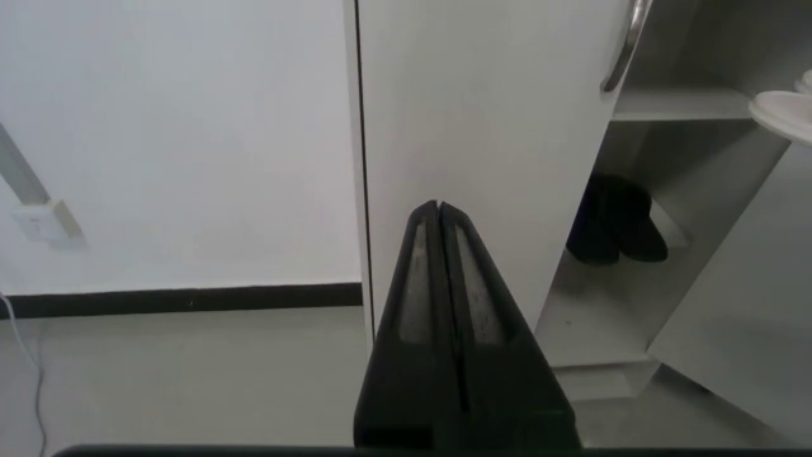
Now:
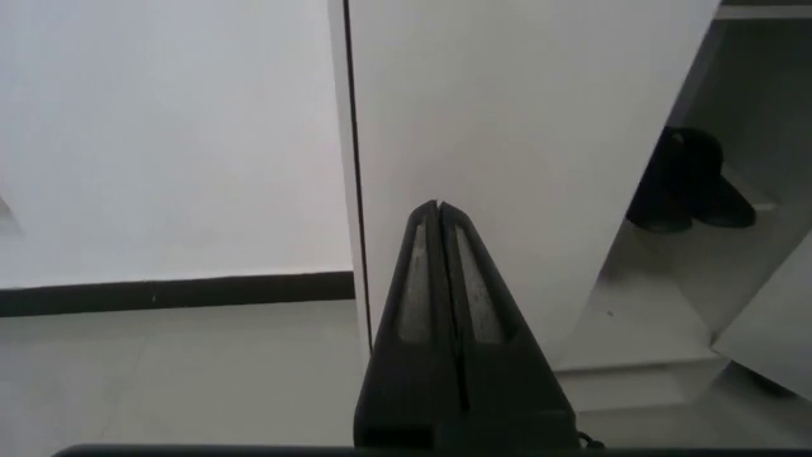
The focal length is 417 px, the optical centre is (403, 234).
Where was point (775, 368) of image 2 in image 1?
[690, 368]
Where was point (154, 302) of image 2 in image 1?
[192, 306]
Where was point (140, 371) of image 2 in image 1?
[182, 363]
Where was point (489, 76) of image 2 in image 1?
[461, 173]
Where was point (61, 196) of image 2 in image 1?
[125, 220]
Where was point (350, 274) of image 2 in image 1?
[359, 284]
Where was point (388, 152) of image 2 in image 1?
[394, 218]
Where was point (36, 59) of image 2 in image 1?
[119, 119]
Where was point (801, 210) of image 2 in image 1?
[703, 248]
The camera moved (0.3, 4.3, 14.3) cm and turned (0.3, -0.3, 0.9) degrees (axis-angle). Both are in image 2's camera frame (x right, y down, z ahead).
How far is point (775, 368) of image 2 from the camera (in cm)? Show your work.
Match in image 1: (690, 368)
Lens distortion: small
Corrected for the turn = (690, 368) rotated by (-0.3, 0.3, -0.9) degrees = (696, 366)
Disparity in x = 696 - 775 = -79 px
Pixels from centre = 696 - 403 = 293 px
Depth = (focal length × move right - pixels from centre × move ahead) / disparity = (417 × 0.3 - 293 × 14.3) / (-79) = (125.1 - 4189.9) / (-79) = -4064.8 / (-79) = 51.5 cm
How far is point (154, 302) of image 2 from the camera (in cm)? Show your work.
Match in image 1: (192, 306)
Lens distortion: small
Corrected for the turn = (192, 306) rotated by (-0.3, 0.3, -0.9) degrees = (196, 311)
Disparity in x = 196 - 154 = 42 px
Pixels from centre = 196 - 403 = -207 px
Depth = (focal length × move right - pixels from centre × move ahead) / disparity = (417 × 0.3 - (-207) × 14.3) / 42 = (125.1 - (-2960.1)) / 42 = 3085.2 / 42 = 73.5 cm
